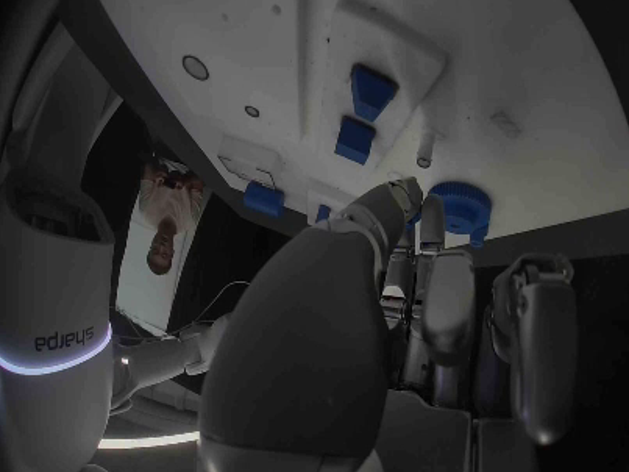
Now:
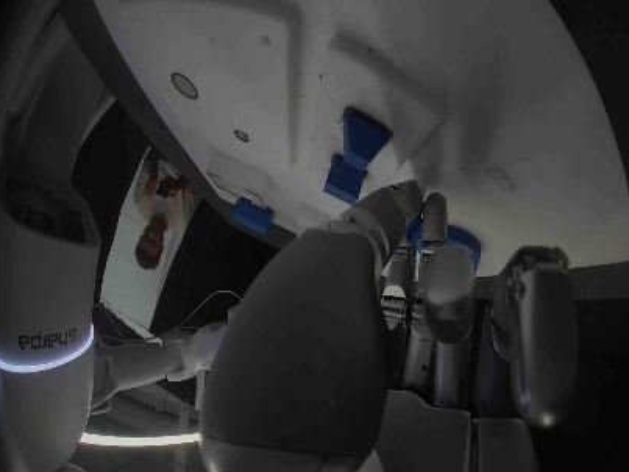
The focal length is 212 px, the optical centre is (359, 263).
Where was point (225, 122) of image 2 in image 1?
[236, 101]
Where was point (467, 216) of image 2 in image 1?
[473, 169]
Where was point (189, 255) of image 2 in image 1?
[201, 253]
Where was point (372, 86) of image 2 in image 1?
[377, 41]
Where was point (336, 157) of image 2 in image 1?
[345, 118]
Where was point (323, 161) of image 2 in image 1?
[333, 125]
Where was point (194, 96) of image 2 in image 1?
[205, 76]
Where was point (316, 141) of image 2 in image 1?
[325, 105]
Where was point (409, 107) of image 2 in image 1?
[413, 57]
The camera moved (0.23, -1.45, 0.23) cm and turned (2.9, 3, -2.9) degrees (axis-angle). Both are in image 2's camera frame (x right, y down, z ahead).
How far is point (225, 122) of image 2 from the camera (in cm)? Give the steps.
Match in image 1: (236, 101)
Lens distortion: too large to triangulate
Depth by eye ≈ 11.6 cm
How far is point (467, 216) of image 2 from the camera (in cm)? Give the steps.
Match in image 1: (473, 169)
Lens distortion: too large to triangulate
Depth by eye ≈ 12.1 cm
